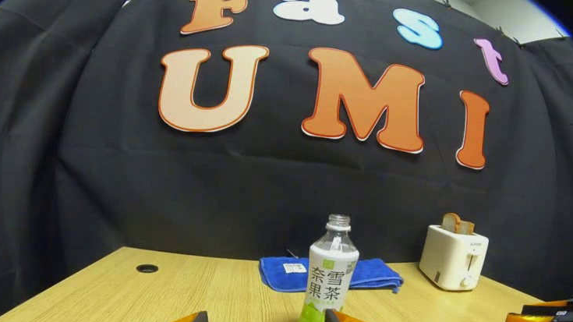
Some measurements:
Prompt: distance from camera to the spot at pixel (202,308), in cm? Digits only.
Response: 36.8

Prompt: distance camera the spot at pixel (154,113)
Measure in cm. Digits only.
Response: 63.6

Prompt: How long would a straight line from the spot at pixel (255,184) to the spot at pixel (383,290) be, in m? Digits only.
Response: 0.469

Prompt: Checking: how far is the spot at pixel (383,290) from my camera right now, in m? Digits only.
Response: 0.523

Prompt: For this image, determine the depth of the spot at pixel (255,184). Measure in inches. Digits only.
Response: 26.0

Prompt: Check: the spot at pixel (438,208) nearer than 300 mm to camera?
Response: No

